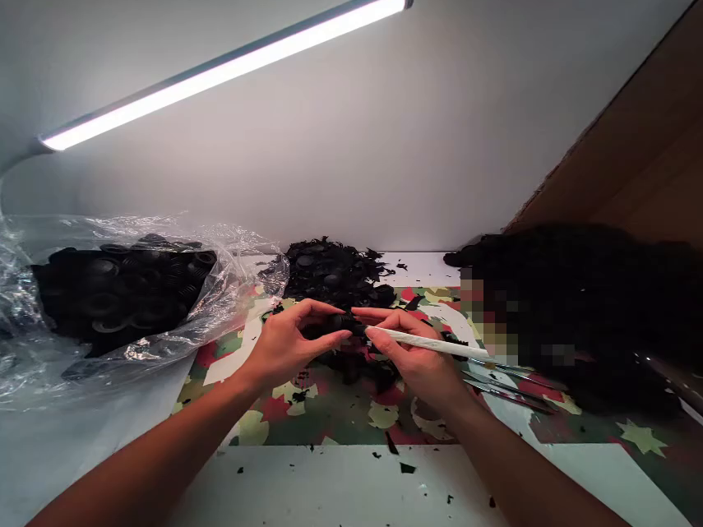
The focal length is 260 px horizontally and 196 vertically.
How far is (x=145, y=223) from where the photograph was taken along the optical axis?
1.224ft

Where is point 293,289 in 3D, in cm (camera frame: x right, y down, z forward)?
(-11.0, 6.3, 47.6)

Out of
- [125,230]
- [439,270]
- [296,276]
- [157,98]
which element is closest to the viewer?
[157,98]

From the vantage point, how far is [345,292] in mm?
463

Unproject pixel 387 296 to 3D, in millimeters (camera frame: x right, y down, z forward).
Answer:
(59, 74, 466)

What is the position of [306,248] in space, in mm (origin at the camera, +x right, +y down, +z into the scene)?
(-93, -41, 512)

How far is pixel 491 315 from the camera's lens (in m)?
0.483

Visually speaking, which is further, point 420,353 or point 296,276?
point 296,276

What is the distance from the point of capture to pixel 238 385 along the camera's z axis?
9.92 inches

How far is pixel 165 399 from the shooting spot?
0.317 m

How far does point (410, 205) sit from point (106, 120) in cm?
54.9

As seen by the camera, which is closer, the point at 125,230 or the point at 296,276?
the point at 125,230

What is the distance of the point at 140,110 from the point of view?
0.206 metres

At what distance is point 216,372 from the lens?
34.9cm

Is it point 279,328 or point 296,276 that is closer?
point 279,328

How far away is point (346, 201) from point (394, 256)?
0.202 meters

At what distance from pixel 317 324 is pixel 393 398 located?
153mm

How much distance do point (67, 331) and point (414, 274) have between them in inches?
22.03

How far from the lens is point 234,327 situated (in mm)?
354

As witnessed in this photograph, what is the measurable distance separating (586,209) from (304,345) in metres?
0.575

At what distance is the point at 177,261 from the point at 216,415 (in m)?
0.279

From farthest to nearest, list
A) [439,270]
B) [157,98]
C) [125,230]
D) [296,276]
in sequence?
[439,270], [296,276], [125,230], [157,98]

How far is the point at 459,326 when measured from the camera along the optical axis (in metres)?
0.454
